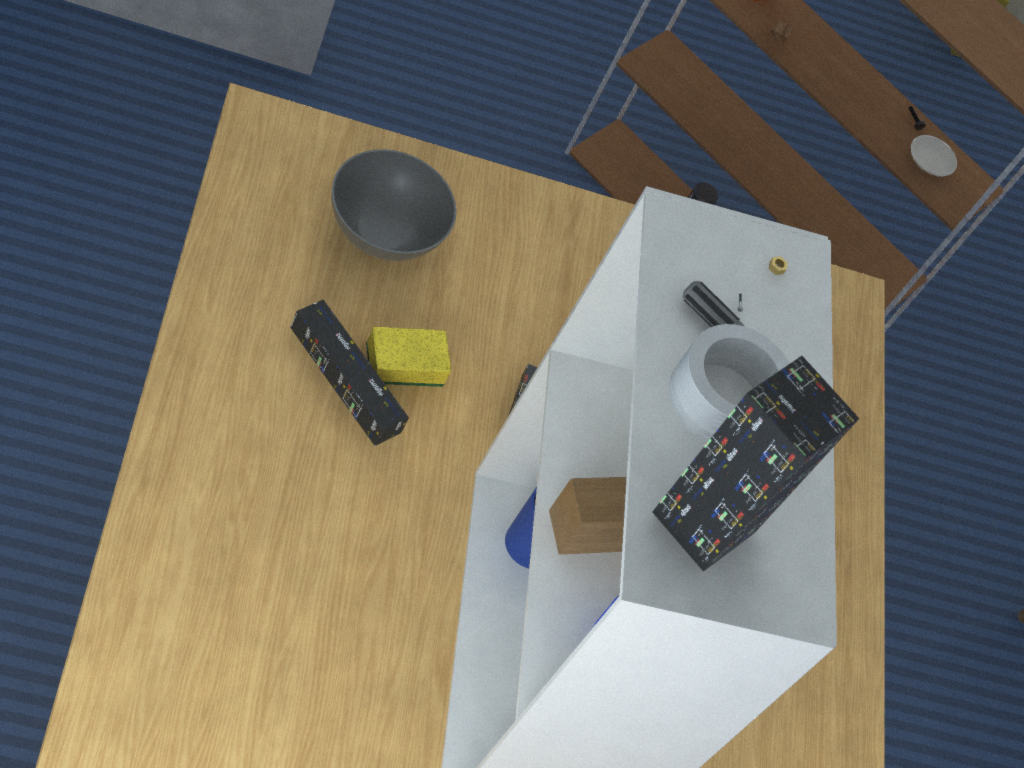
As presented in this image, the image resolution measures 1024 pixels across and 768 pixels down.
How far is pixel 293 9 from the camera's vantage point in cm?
342.6

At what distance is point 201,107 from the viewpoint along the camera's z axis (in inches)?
135.79

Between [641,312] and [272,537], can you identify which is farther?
[272,537]

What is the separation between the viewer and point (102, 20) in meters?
3.486

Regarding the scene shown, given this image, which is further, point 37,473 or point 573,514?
point 37,473

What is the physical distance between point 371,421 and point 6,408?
1.014m

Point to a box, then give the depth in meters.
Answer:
(754, 462), 1.455 meters

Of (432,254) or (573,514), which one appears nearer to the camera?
(573,514)

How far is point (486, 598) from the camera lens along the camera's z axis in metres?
2.178

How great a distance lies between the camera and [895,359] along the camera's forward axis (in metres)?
3.656

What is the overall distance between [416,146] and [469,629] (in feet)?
2.411

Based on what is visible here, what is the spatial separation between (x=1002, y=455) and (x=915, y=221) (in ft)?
1.886

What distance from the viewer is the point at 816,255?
181.4 cm

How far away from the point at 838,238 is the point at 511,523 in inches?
53.85

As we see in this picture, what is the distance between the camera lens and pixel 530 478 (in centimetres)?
226.2

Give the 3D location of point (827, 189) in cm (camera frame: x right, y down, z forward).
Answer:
(60.3, -37.2, 344.0)

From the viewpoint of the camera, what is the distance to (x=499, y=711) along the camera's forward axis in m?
2.105

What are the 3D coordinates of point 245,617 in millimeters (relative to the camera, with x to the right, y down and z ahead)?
(-307, 269, 2076)
